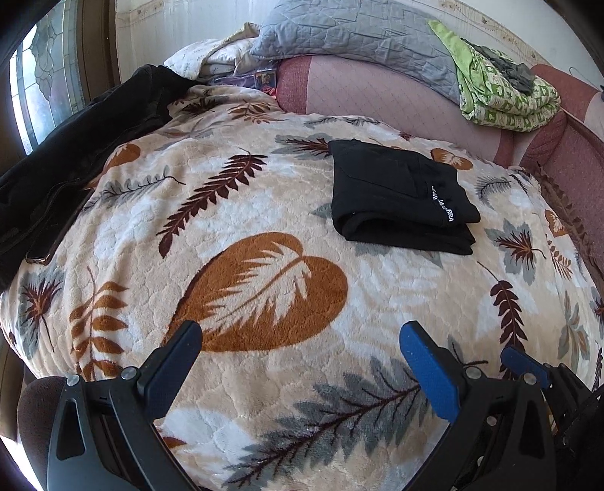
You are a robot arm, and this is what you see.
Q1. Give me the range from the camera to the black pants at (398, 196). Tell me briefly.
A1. 231 mm or so.

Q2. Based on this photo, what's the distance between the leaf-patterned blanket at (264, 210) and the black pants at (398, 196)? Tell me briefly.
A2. The distance is about 148 mm.

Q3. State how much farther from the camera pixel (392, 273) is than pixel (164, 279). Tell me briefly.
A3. 32 mm behind.

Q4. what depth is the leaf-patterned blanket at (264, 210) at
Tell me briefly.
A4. Roughly 259 mm.

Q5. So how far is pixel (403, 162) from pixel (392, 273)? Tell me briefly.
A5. Estimated: 165 mm.

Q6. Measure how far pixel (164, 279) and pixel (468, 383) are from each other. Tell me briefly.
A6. ~218 mm

